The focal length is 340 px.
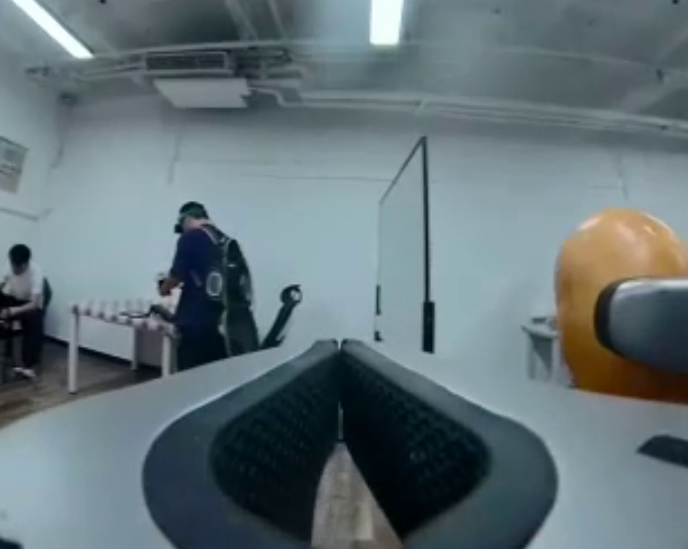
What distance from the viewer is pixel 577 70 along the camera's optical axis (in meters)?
3.21

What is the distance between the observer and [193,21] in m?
2.68

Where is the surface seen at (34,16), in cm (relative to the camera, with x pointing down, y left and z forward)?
(-187.4, 259.3, 161.6)

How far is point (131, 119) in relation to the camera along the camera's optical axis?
3.67 metres

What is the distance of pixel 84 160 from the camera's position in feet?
12.10

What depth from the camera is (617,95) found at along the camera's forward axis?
3.53 metres

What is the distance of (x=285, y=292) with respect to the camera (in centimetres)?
320.4

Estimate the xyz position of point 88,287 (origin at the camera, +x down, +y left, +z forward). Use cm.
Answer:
(34.4, 313.6, 373.6)

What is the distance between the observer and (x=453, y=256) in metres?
3.61

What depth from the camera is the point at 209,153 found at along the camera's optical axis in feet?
12.10

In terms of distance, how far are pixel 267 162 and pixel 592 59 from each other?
12.325ft

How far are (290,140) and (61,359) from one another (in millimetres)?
3692

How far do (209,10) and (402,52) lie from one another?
217.1cm

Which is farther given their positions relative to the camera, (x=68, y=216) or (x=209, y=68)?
(x=68, y=216)

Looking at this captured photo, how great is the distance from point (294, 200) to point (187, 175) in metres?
1.37

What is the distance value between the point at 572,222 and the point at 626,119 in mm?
1349

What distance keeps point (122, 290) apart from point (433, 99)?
410.2 cm

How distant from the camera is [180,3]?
94.31 inches

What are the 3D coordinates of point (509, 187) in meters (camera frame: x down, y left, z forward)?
(-0.914, -1.906, 3.572)

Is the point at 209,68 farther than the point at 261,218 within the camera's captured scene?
No
